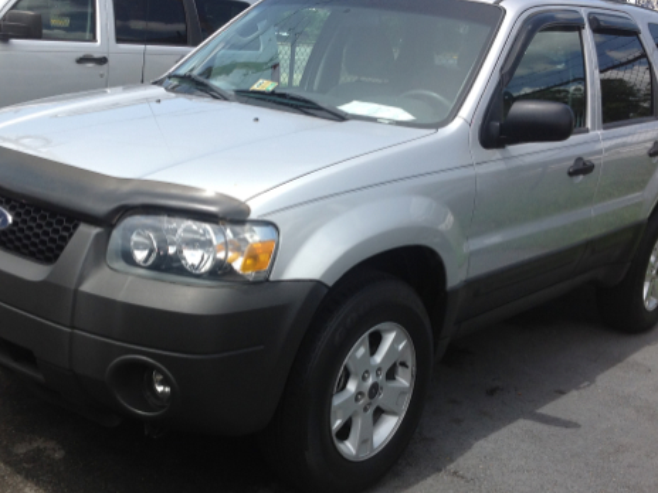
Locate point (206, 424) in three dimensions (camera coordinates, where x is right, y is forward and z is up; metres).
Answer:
(-0.38, 2.86, -0.55)

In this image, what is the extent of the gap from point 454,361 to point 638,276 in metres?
1.30

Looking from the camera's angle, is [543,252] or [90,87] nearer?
[543,252]

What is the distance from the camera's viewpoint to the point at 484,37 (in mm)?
3964

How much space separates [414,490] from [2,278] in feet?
5.56

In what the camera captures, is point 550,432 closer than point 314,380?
No

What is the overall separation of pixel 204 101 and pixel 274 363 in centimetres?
152

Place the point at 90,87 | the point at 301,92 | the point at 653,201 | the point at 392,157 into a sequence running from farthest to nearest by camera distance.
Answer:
the point at 90,87 → the point at 653,201 → the point at 301,92 → the point at 392,157

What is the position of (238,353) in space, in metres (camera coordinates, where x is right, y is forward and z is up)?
(-0.27, 2.76, -0.32)

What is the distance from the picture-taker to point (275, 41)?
436 cm

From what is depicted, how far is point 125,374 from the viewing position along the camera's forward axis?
2824mm

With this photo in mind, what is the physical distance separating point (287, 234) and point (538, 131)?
4.28 feet

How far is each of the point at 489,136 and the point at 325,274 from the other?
3.87 feet

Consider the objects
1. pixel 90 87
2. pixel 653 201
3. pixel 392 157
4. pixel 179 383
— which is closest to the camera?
pixel 179 383

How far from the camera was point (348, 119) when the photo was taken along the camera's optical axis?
12.2ft

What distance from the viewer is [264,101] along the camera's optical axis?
391cm

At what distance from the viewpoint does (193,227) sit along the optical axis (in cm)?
278

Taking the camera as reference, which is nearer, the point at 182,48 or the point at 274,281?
the point at 274,281

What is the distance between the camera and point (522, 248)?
4.04 meters

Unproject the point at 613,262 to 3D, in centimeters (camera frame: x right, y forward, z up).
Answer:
(153, 502, -9)

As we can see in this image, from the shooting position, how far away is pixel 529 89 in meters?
4.10

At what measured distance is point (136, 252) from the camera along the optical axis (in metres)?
2.78

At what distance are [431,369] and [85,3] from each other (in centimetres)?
482
